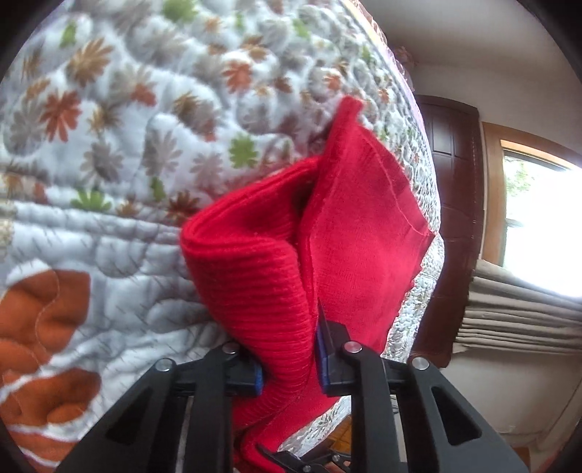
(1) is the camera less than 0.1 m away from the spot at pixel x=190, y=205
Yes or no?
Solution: Yes
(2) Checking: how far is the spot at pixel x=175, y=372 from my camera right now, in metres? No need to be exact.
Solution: About 0.06 m from the camera.
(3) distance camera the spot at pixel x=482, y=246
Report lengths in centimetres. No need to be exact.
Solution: 101 cm.
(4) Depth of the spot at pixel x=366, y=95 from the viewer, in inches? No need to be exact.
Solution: Roughly 4 in.
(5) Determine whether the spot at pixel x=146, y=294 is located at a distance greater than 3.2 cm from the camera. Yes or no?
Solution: Yes
